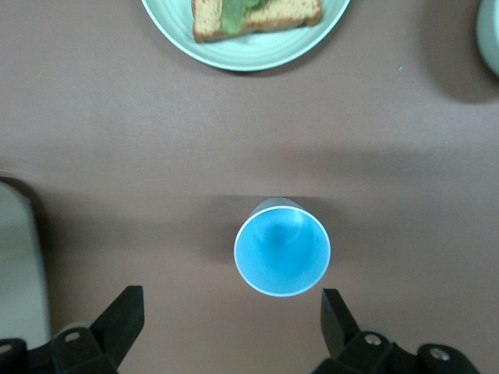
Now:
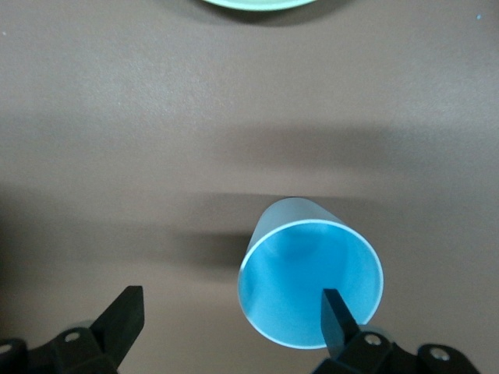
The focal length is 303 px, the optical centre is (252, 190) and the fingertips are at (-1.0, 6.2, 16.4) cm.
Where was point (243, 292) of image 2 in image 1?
[238, 261]
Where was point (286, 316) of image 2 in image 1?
[270, 278]
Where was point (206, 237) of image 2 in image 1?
[213, 228]
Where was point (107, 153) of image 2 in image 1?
[142, 167]
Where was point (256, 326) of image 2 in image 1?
[250, 282]
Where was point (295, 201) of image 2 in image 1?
[277, 199]
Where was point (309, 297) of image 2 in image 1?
[286, 268]
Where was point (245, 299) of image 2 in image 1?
[240, 265]
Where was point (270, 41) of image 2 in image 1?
[257, 87]
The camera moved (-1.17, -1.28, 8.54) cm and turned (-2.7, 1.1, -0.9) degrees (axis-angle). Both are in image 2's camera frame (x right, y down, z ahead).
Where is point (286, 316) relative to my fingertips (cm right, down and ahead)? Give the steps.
Same point in image 1: (270, 278)
Lens distortion: small
With the camera's turn undone = (270, 278) rotated by (2.7, -1.1, 0.9) degrees = (263, 263)
Parallax in y = 263 − 316 = -53 px
Pixels from centre = 263 − 190 = 73 px
Depth = (focal length × move down − pixels from centre × move ahead) / parallax = (303 × (-1.28) − 73 × 8.54) / (-53) = (-387.84 − 623.42) / (-53) = -1011.26 / (-53) = 19.1 cm
Right of the camera = (x − centre x) × depth / focal length = (286 − 252) × 19.1 / 303 = 2.1 cm
Down from the camera = (y − centre y) × depth / focal length = (316 − 190) × 19.1 / 303 = 7.9 cm
Offset = (right, down, depth) − fingertips = (2.1, 7.9, 19.1) − (-1.0, 6.2, 16.4) = (3.1, 1.7, 2.7) cm
Between the fingers? no
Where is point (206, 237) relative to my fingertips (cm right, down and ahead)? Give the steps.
Same point in image 1: (213, 228)
Lens distortion: small
With the camera's turn undone = (213, 228) rotated by (2.7, -1.1, 0.9) degrees = (207, 213)
Parallax in y = 213 − 237 = -24 px
Pixels from centre = 213 − 190 = 23 px
Depth = (focal length × move down − pixels from centre × move ahead) / parallax = (303 × (-1.28) − 23 × 8.54) / (-24) = (-387.84 − 196.42) / (-24) = -584.26 / (-24) = 24.3 cm
Right of the camera = (x − centre x) × depth / focal length = (206 − 252) × 24.3 / 303 = -3.7 cm
Down from the camera = (y − centre y) × depth / focal length = (237 − 190) × 24.3 / 303 = 3.8 cm
Offset = (right, down, depth) − fingertips = (-3.7, 3.8, 24.3) − (-1.0, 6.2, 16.4) = (-2.7, -2.4, 7.9) cm
Between the fingers? no
